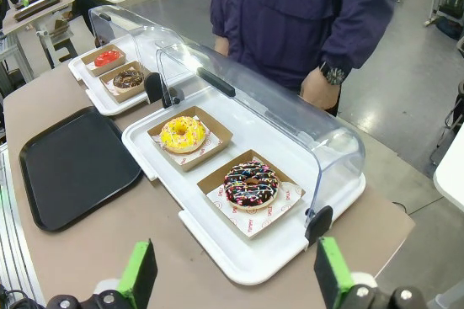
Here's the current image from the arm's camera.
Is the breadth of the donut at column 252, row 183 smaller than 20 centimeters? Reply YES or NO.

YES

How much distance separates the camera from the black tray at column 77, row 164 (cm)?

64.3 centimeters

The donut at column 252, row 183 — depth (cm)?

51.0 centimeters

